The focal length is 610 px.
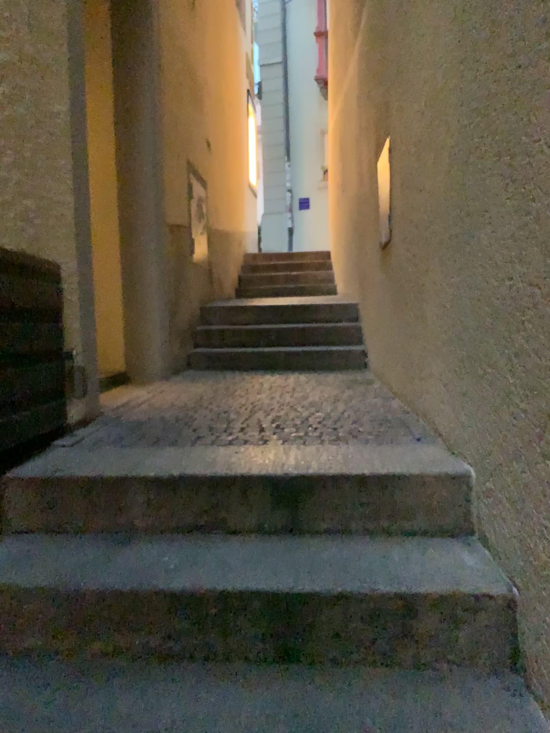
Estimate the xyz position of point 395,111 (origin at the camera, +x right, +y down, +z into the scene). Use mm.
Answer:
(568, -1155, 2873)

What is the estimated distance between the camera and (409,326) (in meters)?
2.63

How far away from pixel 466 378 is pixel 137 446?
1092mm

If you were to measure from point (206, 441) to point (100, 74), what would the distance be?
9.59 ft

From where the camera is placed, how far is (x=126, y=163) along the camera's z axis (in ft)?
13.2

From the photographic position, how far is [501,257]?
1.40 meters

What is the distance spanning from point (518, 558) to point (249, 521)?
69 cm

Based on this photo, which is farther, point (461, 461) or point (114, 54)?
point (114, 54)

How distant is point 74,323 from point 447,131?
1482mm

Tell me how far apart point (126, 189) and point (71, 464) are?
2.59m

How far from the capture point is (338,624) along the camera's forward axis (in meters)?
1.35

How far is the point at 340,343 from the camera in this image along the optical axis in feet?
15.8

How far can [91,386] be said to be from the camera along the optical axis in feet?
7.91

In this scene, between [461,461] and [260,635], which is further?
[461,461]

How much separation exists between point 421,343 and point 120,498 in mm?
1279

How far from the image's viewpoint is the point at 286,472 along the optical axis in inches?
67.8

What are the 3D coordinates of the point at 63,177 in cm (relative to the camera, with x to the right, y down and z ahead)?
(-78, -67, 228)

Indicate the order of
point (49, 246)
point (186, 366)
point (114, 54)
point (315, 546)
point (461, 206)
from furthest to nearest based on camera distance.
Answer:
point (186, 366) > point (114, 54) > point (49, 246) > point (461, 206) > point (315, 546)

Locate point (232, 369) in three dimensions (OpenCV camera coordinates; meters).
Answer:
(-0.31, 0.08, 4.52)

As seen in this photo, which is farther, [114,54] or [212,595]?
[114,54]

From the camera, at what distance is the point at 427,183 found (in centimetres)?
219

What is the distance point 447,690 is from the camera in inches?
50.6

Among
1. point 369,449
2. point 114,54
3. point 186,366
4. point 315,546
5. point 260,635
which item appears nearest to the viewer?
point 260,635
